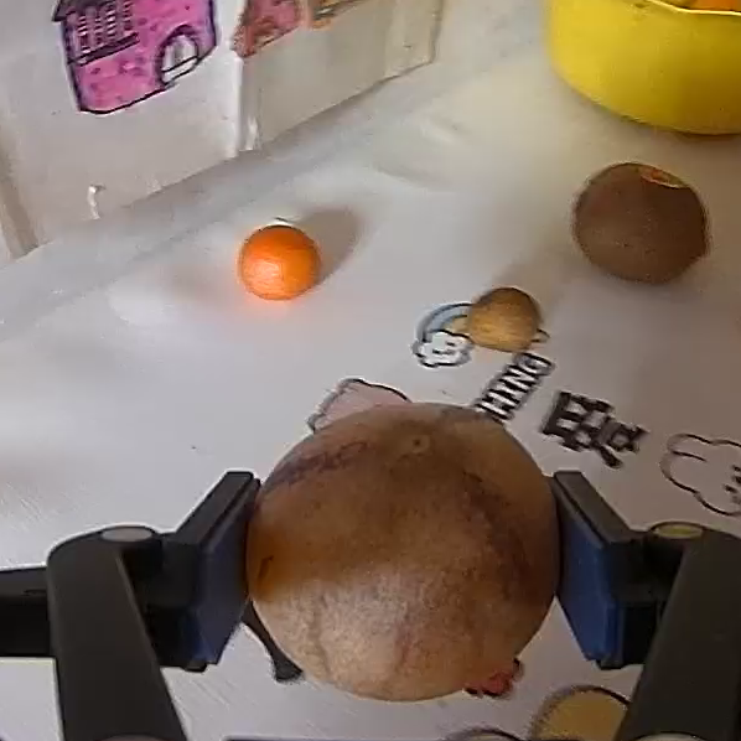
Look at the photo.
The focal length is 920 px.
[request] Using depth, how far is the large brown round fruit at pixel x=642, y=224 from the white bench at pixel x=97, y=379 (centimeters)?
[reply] about 24.0 centimeters
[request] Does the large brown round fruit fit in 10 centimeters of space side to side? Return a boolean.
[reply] true
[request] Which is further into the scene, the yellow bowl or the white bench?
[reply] the yellow bowl
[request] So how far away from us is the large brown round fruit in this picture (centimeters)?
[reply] about 40.0 centimeters
